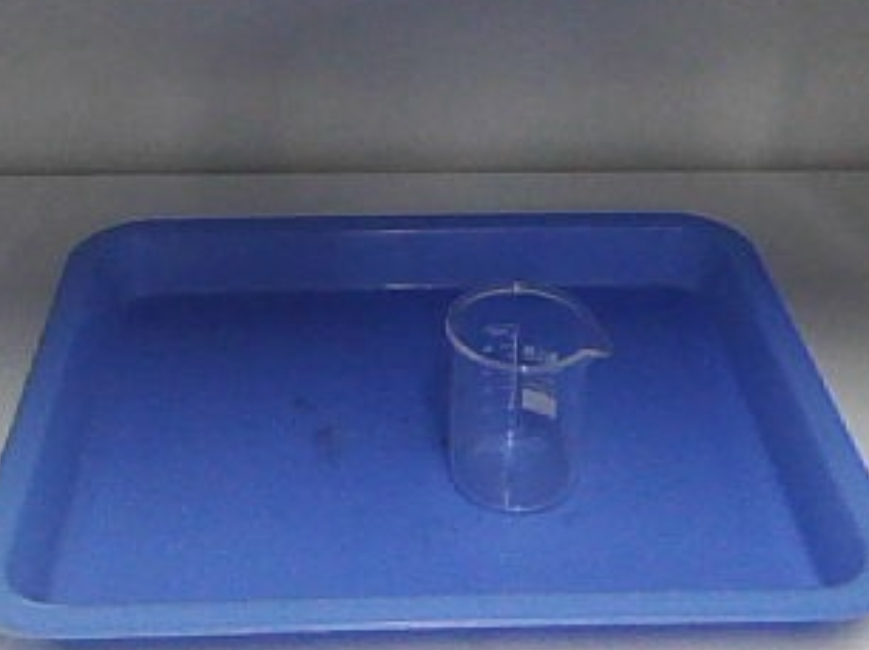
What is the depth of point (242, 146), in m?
0.816
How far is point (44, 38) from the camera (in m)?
0.779
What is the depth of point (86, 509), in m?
0.553
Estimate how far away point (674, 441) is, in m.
0.595
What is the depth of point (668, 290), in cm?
69.2
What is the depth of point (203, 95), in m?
0.801
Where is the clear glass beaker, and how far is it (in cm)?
(509, 430), 58.6 cm
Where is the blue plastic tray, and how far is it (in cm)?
(214, 432), 59.7 cm
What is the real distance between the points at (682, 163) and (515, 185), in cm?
10.2
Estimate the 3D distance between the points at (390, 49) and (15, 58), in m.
0.211
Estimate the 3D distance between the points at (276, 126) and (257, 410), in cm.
23.8
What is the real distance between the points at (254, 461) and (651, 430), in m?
0.170
